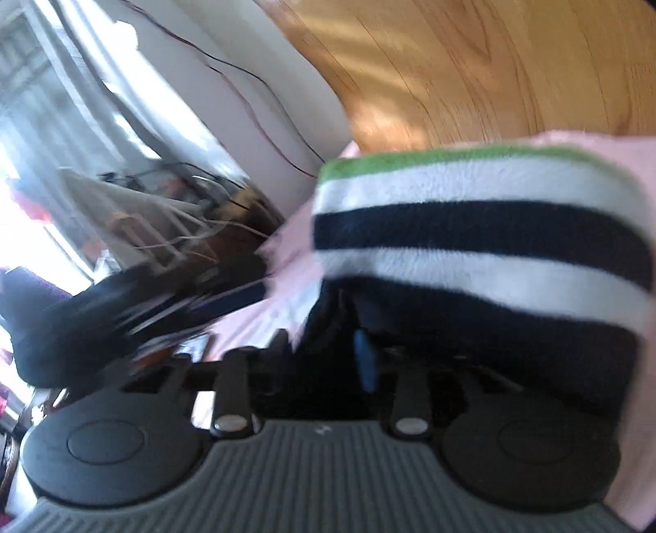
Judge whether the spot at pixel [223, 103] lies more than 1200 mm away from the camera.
No.
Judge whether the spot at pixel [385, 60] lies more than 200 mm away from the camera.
Yes.
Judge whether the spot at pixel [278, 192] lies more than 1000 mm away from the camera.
No.
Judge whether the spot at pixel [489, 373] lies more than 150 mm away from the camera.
No.
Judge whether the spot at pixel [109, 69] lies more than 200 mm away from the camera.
Yes.
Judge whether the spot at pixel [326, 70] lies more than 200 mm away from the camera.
Yes.
